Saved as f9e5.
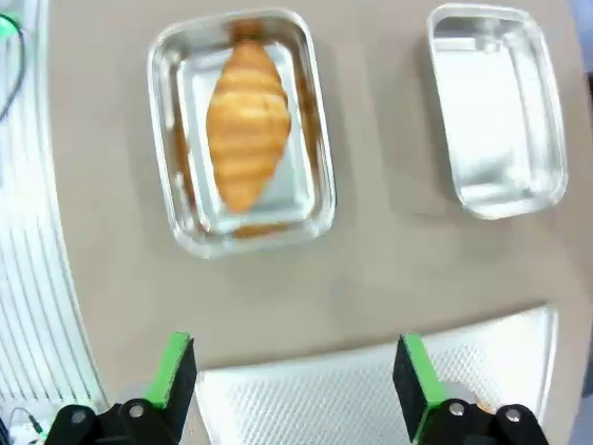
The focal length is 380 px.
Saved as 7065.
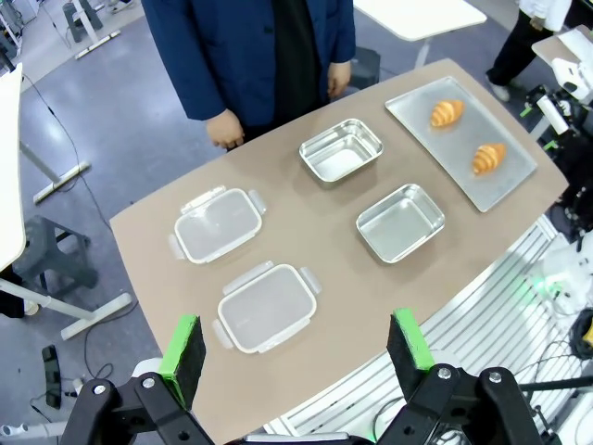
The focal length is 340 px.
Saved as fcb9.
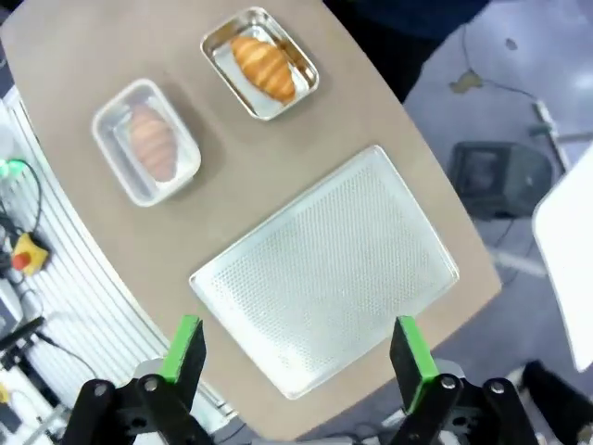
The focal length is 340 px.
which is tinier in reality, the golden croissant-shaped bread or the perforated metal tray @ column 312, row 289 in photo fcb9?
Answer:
golden croissant-shaped bread
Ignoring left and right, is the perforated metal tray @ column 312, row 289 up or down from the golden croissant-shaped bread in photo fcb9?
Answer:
down
